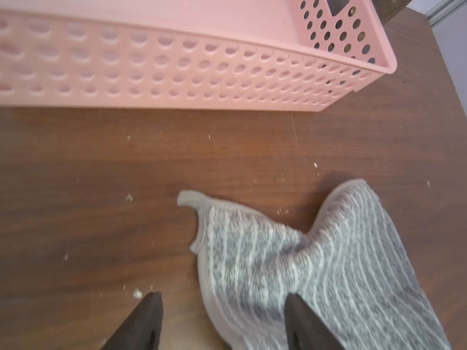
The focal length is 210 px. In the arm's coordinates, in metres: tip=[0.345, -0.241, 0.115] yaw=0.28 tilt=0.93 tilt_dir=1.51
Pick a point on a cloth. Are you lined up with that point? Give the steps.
Cloth: at (344, 265)
Spot straight below the gripper: (179, 281)
Offset right in the image ≈ 0.153 m
Offset up in the image ≈ 0.009 m
Image right, in the arm's axes = (cos(yaw), sin(yaw)) = (cos(0.28), sin(0.28)) = (0.961, 0.276)
Image up, in the arm's axes = (-sin(yaw), cos(yaw)) = (-0.276, 0.961)
Move = offset right × image right + offset up × image up = 0.153 × (0.961, 0.276) + 0.009 × (-0.276, 0.961) = (0.145, 0.051) m
Goal = tip + move = (0.345, -0.241) + (0.145, 0.051) = (0.490, -0.190) m
Distance to move = √(0.145² + 0.051²) = 0.154 m
Lined up (within 0.02 m)? 0.154 ≥ 0.02, so no
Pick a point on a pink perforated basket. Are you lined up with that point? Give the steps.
Pink perforated basket: at (228, 40)
Spot straight below the gripper: (179, 281)
Offset right in the image ≈ -0.003 m
Offset up in the image ≈ 0.126 m
Image right, in the arm's axes = (cos(yaw), sin(yaw)) = (cos(0.28), sin(0.28)) = (0.961, 0.276)
Image up, in the arm's axes = (-sin(yaw), cos(yaw)) = (-0.276, 0.961)
Move = offset right × image right + offset up × image up = -0.003 × (0.961, 0.276) + 0.126 × (-0.276, 0.961) = (-0.038, 0.120) m
Goal = tip + move = (0.345, -0.241) + (-0.038, 0.120) = (0.307, -0.121) m
Distance to move = √((-0.038)² + 0.120²) = 0.126 m
Lined up (within 0.02 m)? 0.126 ≥ 0.02, so no
